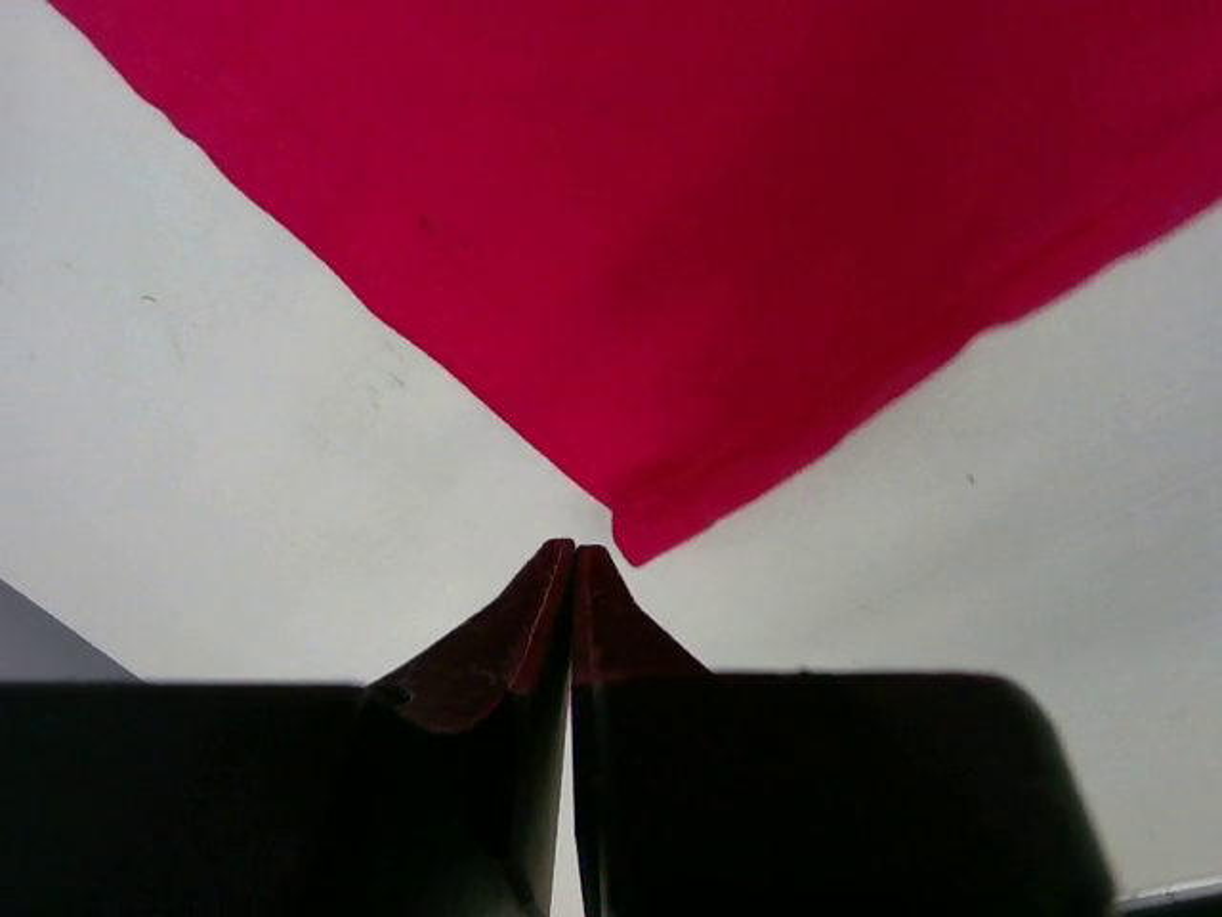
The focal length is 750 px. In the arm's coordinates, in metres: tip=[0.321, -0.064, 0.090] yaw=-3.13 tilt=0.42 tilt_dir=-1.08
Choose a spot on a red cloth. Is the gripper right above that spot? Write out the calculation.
Red cloth: at (684, 230)
Going straight down, the gripper lands at: (637, 410)
Offset right in the image ≈ 0.012 m
Offset up in the image ≈ 0.051 m
Image right, in the arm's axes = (cos(yaw), sin(yaw)) = (cos(-3.13), sin(-3.13)) = (-1.000, -0.012)
Image up, in the arm's axes = (-sin(yaw), cos(yaw)) = (0.012, -1.000)
Move = offset right · image right + offset up · image up = 0.012 · (-1.000, -0.012) + 0.051 · (0.012, -1.000) = (-0.011, -0.051) m
New position = tip + move = (0.321, -0.064) + (-0.011, -0.051) = (0.310, -0.115) m
Length of the move = √((-0.011)² + (-0.051)²) = 0.052 m
Lined up (within 0.02 m)? 0.052 ≥ 0.02, so no
